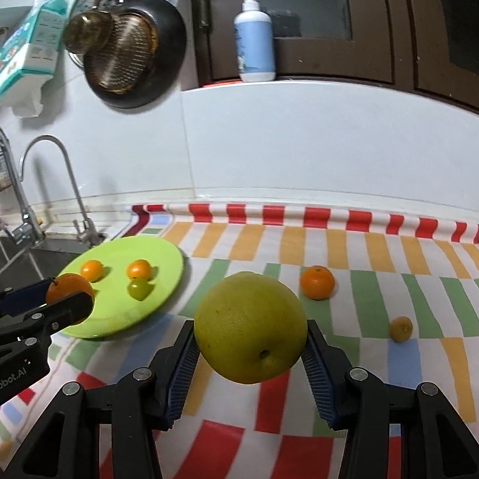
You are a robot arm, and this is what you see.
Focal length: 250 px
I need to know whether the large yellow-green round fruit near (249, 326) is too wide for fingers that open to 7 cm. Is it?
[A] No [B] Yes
[A] No
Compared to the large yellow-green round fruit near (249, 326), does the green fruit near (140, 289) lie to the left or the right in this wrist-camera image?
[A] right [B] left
[B] left
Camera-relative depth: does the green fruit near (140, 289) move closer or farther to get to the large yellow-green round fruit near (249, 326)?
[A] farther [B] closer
[B] closer
